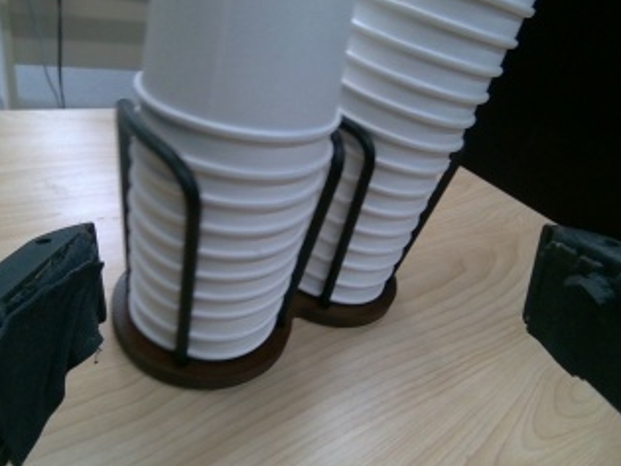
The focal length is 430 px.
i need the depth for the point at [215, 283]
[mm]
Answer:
187 mm
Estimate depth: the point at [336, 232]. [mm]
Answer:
254 mm
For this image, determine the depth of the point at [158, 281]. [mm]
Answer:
192 mm
